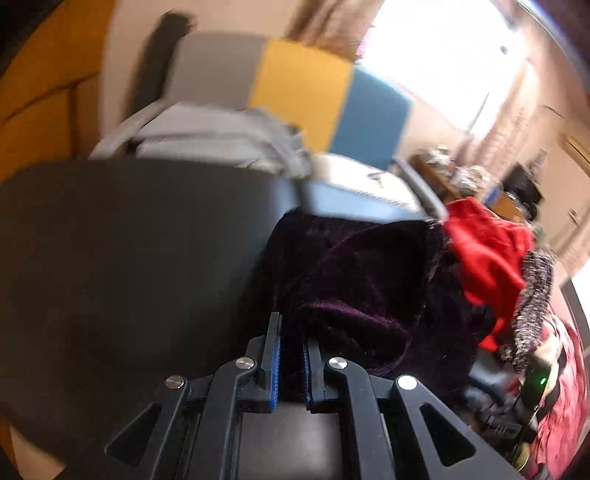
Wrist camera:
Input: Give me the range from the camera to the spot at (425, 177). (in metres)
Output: 1.398
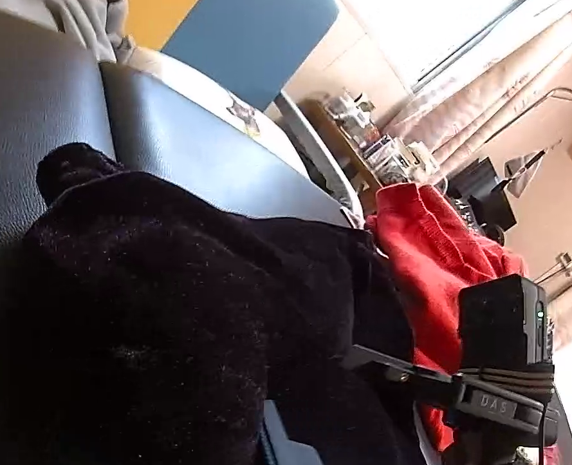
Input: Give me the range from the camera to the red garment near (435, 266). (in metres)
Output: 0.510
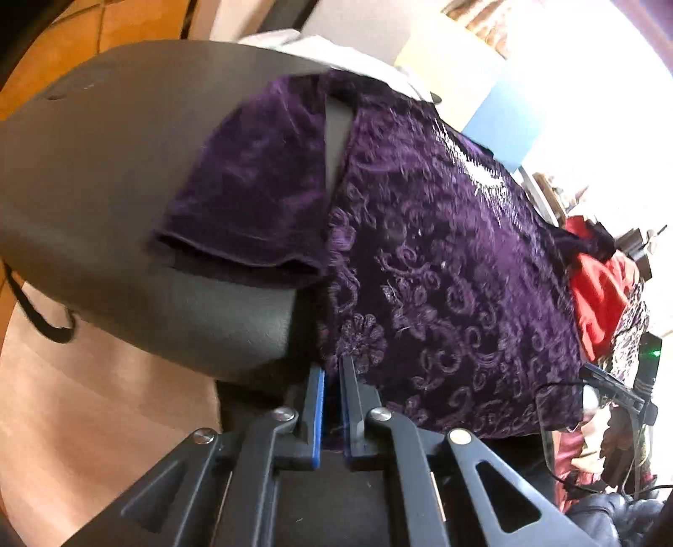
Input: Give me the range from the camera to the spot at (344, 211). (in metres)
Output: 0.185
